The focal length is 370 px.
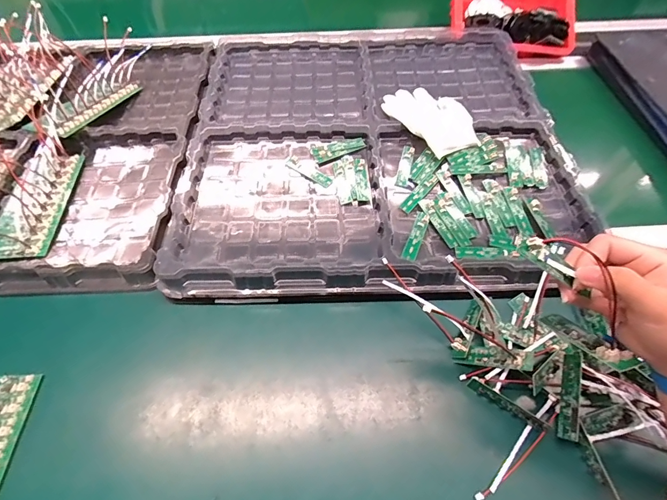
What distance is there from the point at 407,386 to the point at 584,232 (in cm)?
31.4

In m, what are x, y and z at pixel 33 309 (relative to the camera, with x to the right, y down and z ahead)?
(-0.379, 0.075, 0.462)

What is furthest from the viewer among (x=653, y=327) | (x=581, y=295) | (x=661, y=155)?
(x=661, y=155)

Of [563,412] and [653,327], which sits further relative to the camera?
[563,412]

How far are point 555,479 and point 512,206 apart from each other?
12.70 inches

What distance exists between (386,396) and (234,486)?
17.8cm

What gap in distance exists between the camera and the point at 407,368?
1.388ft

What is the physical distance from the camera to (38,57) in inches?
26.76

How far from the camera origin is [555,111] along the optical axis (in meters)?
0.93

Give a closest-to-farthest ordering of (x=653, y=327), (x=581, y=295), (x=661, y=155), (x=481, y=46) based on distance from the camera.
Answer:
1. (x=653, y=327)
2. (x=581, y=295)
3. (x=661, y=155)
4. (x=481, y=46)

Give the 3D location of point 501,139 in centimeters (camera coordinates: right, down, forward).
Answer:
(27.2, -17.8, 59.4)

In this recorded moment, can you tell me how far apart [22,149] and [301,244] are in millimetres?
506

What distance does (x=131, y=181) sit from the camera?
1.903 feet

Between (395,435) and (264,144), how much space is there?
1.497 ft

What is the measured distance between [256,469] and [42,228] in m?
0.44

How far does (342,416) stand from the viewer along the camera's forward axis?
39.5 cm

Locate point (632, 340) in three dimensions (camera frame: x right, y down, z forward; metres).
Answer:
(0.224, 0.068, 0.274)

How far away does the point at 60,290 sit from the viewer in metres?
0.47

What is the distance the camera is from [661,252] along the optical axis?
0.25m

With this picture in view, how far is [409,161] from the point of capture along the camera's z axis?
1.823 ft

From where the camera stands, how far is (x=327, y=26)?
59.21 inches

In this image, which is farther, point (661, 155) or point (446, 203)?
point (661, 155)

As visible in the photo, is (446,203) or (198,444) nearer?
(198,444)
